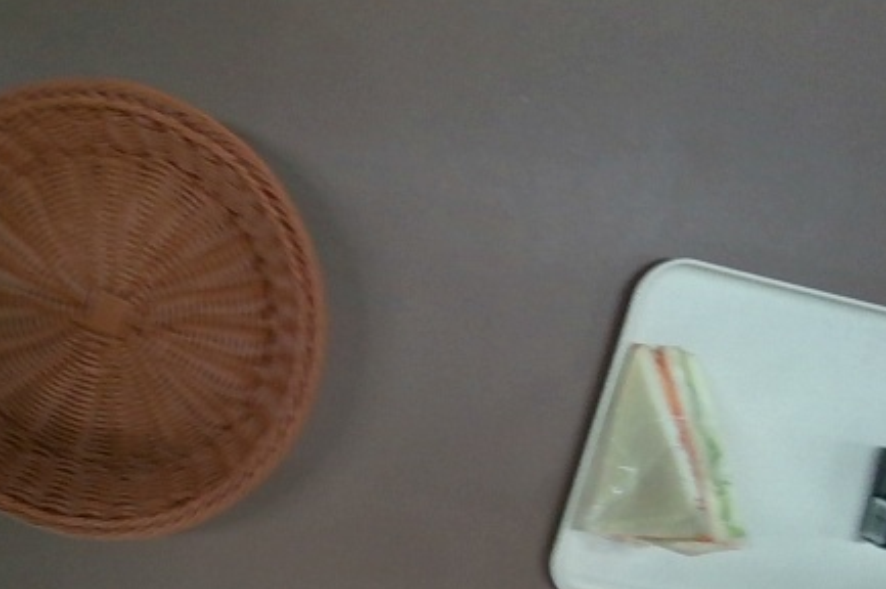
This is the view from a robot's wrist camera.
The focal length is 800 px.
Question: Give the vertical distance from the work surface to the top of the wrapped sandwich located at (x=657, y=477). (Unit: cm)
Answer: 4.6 centimeters.

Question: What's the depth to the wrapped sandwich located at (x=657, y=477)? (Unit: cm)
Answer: 58.6 centimeters.

